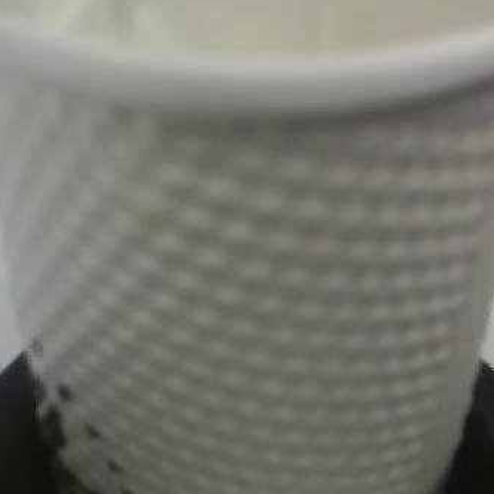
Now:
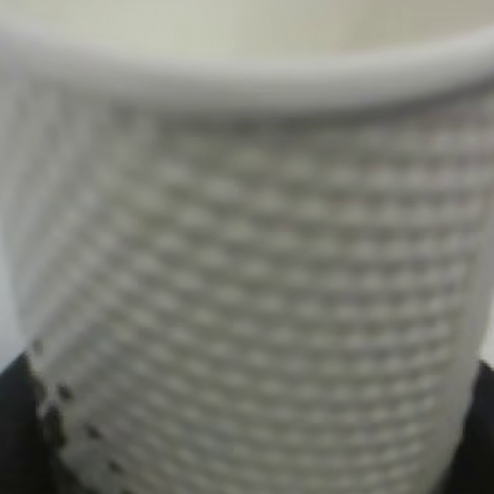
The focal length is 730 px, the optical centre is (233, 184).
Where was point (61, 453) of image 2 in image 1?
on the gripper
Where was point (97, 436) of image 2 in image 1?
on the gripper
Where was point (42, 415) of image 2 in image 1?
on the gripper
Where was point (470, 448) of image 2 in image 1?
on the gripper
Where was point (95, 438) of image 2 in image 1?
on the gripper
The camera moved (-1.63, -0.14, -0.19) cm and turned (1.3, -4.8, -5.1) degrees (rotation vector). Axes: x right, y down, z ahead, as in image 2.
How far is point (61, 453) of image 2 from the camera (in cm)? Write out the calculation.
Match in image 1: it moves with the camera, so can't triangulate
Depth by eye ≈ 8.6 cm
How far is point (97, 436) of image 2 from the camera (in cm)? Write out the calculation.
Match in image 1: it moves with the camera, so can't triangulate
Depth by eye ≈ 7.8 cm
